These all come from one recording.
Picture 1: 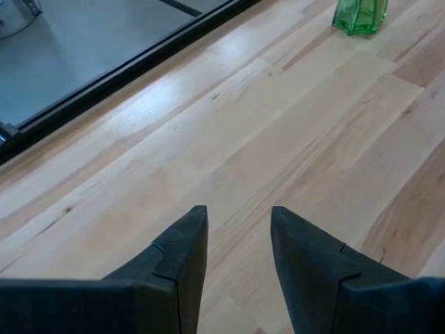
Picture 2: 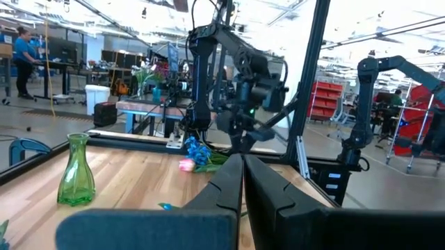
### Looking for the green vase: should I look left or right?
Left.

